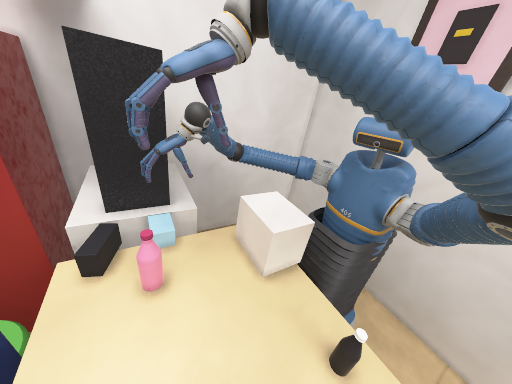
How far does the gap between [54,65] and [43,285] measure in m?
1.171

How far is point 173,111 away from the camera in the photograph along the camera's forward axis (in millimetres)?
1399

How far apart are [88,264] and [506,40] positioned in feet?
6.648

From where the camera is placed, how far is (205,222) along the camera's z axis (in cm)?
203.1

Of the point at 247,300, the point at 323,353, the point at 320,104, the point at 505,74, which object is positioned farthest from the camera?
the point at 320,104

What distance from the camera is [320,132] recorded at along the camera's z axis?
6.438 ft

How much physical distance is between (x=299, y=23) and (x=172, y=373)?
727 millimetres

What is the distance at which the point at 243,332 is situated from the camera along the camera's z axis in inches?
21.97

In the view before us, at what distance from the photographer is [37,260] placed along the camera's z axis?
92.6 cm

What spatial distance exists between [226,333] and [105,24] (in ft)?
5.248

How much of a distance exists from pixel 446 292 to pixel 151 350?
5.621 feet

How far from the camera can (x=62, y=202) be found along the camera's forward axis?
1189 mm

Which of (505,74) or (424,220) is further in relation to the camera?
(505,74)

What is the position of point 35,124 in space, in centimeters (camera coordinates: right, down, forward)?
(-113.8, -34.8, 98.0)

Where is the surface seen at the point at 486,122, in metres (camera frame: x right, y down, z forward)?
(0.242, -0.073, 0.199)

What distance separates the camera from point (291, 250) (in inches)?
29.53

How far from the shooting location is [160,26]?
115.3 centimetres

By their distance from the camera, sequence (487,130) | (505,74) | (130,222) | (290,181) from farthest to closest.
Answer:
(290,181)
(505,74)
(130,222)
(487,130)

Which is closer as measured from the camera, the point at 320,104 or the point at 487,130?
the point at 487,130

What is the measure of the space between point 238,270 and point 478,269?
1426 millimetres

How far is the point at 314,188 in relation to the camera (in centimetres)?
210.9

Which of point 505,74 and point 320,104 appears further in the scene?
point 320,104

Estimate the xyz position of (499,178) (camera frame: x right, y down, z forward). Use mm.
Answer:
(278, -15, 217)
